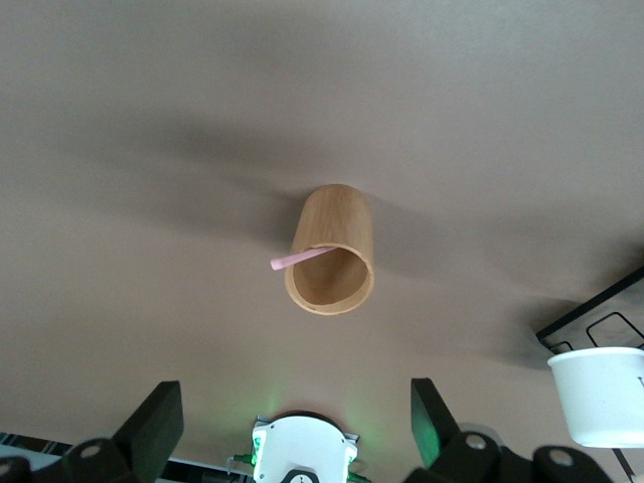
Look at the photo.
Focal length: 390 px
Depth reading at the chopstick at 302,259 (meters)? Number only.
=> 0.335
Depth reading at the point at 286,406 (meters)? Number only.
=> 0.655
Depth reading at the point at 199,385 (meters)? Number only.
=> 0.648
